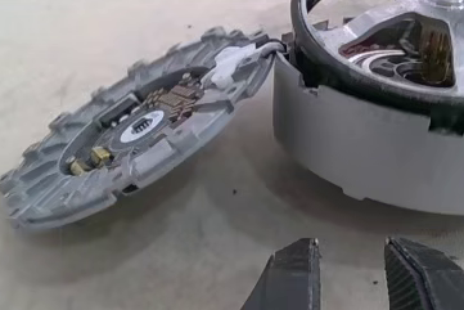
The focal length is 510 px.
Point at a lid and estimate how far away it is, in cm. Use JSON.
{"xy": [103, 151], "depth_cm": 14.0}
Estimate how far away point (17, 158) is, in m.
0.17
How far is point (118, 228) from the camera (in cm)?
14.8
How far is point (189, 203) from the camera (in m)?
0.15
